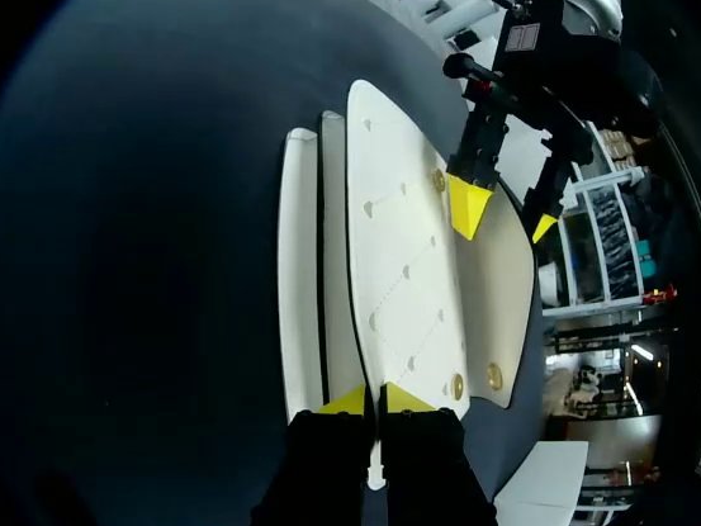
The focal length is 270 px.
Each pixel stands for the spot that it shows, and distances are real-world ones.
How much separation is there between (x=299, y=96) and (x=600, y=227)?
8.941 feet

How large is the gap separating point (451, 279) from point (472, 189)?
6.1 centimetres

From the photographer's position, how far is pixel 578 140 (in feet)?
0.392

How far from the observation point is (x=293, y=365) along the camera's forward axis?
0.432 ft

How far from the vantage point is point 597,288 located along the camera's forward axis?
1.649 meters

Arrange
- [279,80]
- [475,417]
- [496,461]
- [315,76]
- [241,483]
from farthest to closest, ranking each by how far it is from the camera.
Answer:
[496,461] > [475,417] > [315,76] > [279,80] > [241,483]

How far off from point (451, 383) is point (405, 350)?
57 millimetres

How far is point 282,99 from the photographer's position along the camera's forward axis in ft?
0.547

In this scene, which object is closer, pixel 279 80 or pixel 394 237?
pixel 394 237

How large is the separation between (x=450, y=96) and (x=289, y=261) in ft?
1.496

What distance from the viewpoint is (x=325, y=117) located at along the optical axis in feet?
0.616

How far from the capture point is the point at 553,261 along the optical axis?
2.156 metres

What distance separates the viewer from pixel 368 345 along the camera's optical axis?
0.104 metres

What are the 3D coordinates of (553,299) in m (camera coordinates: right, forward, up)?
(1.809, 1.888, -0.298)

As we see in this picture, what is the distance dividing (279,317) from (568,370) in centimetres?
431.1

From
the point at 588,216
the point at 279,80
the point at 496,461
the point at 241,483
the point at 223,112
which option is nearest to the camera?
the point at 241,483

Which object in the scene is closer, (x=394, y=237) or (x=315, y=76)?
(x=394, y=237)

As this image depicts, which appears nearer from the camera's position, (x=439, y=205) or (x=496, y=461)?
(x=439, y=205)

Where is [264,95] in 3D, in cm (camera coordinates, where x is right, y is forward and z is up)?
(-6.3, 15.8, 12.0)

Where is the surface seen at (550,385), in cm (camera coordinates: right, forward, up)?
(284.4, 274.1, -172.2)

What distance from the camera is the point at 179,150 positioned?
4.59 inches

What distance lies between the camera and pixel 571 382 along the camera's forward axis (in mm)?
2596
